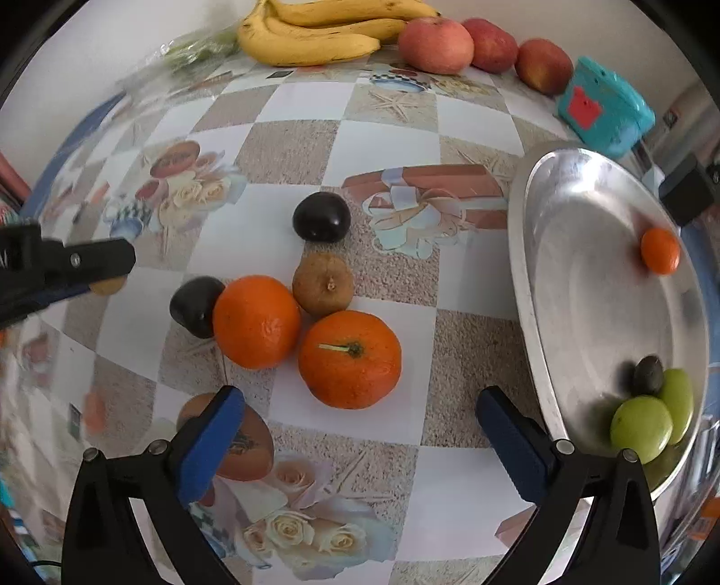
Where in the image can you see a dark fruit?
(648, 374)

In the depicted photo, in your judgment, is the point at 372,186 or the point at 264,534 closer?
the point at 264,534

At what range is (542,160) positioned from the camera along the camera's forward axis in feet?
0.37

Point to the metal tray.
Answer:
(531,279)

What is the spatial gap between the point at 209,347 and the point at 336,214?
86 mm

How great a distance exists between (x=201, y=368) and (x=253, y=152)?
138 millimetres

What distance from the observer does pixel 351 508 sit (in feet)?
0.32

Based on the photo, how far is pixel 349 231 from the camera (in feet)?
0.44

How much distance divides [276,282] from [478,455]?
0.11 meters

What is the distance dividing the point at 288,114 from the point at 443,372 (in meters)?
0.20

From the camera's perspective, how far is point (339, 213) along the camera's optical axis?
0.381 ft

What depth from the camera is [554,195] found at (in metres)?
0.13

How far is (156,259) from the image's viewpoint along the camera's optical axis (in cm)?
13.4

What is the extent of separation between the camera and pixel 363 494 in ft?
0.33

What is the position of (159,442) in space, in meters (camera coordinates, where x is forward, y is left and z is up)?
(0.061, 0.061, -0.041)

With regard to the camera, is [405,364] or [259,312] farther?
[405,364]

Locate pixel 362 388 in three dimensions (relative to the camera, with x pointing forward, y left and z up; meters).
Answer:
(0.087, -0.001, -0.025)

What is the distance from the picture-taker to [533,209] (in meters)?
0.12

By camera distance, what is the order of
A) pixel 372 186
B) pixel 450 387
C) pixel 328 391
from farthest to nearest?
1. pixel 372 186
2. pixel 450 387
3. pixel 328 391
